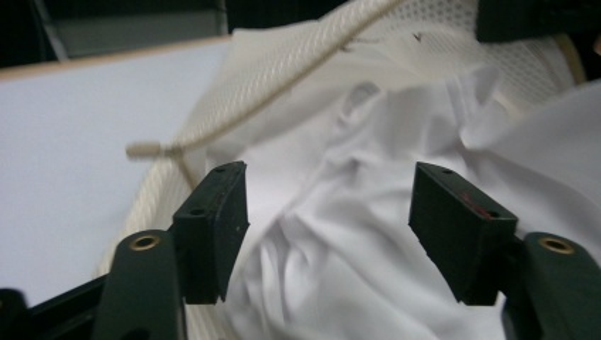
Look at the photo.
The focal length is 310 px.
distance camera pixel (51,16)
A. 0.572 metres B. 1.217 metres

B

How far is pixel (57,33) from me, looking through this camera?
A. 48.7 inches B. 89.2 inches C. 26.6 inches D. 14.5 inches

A

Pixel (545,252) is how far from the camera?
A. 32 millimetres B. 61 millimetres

B

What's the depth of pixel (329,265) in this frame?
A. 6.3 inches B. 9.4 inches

A

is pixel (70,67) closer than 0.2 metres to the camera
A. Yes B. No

B

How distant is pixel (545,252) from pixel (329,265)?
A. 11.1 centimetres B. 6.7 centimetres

A

